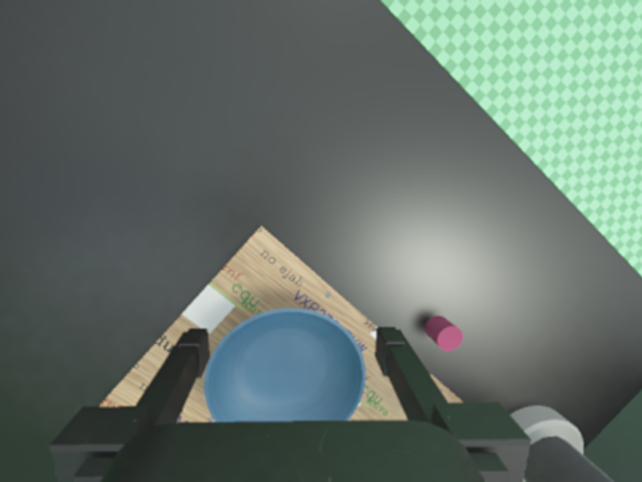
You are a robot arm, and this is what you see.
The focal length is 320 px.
I'd like to know which is nearer the camera: the cylinder at (443, 332) or the surface at (514, 85).
Answer:
The cylinder at (443, 332)
In terms of distance from the camera, by what margin does the surface at (381, 323) exceed the surface at (42, 81)?
Answer:
9.2 cm
How far into the scene is the bowl at (285, 370), counting from the camera?
Answer:
28.1 cm
Say the depth of the surface at (539, 403).
Answer:
35.5 cm
I'd like the distance from the camera to the surface at (345, 414).
Answer:
27.7 cm
Please identify which of the surface at (207, 131) and the surface at (565, 200) is nearest the camera.
Answer:
The surface at (207, 131)
how far between the cylinder at (443, 332) and the bowl at (285, 370)
Answer:
14.2 cm
Straight-line distance, the surface at (381, 323) to the surface at (539, 403)?
Answer:
20.6 cm
